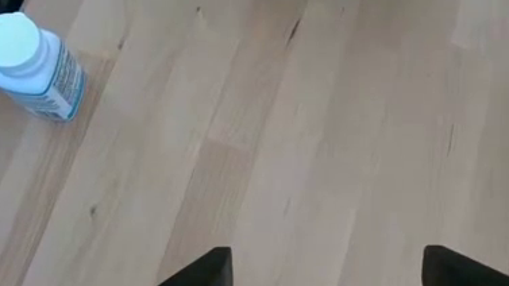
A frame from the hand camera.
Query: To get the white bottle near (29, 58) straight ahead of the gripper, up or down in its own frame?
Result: Up
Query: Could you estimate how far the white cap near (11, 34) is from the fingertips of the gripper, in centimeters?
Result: 29.6cm
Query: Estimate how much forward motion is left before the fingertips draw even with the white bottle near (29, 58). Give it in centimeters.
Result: 20.7cm
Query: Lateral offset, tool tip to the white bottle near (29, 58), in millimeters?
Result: Left by 185mm
